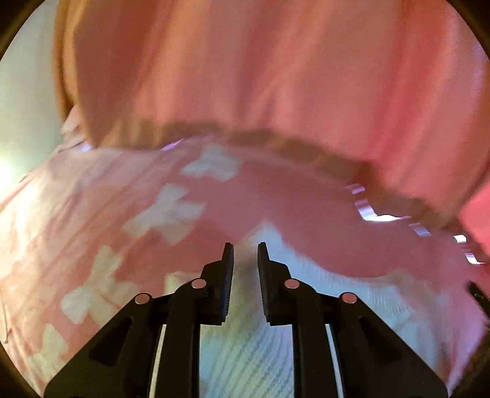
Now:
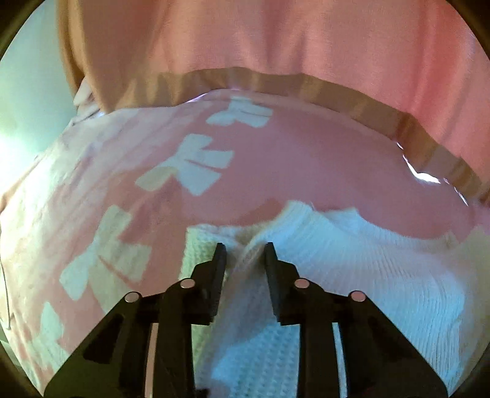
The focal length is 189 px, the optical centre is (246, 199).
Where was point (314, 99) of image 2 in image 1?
[279, 151]
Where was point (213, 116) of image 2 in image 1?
[189, 166]
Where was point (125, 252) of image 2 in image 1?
[118, 288]
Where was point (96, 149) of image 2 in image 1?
[85, 186]
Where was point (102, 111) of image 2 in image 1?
[87, 143]
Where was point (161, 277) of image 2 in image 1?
hidden
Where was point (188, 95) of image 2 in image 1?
[167, 140]
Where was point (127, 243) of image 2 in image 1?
[119, 281]
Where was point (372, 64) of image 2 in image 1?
[336, 120]
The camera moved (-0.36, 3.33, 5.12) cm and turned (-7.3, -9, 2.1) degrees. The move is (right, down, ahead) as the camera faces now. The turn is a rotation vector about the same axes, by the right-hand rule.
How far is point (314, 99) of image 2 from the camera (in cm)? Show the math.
In image 1: (279, 151)
Lens distortion: too large to triangulate
Depth ≈ 29.2 cm
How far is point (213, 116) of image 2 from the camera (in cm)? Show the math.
In image 1: (189, 166)
Lens distortion: too large to triangulate
Depth ≈ 27.5 cm
